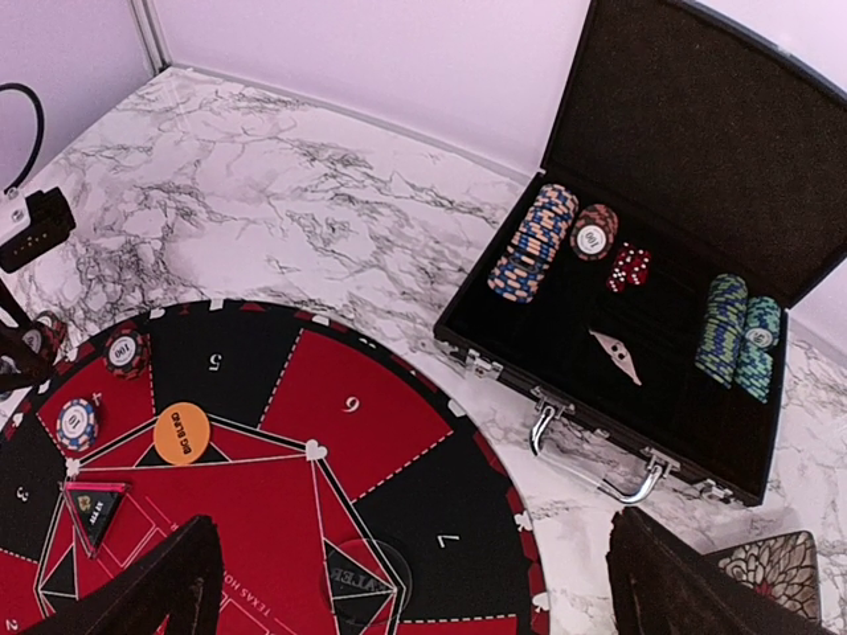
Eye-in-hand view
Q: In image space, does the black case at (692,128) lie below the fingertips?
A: No.
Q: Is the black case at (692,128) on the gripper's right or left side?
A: Going by the photo, right.
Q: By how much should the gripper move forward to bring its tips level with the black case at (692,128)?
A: Looks like 28 cm.
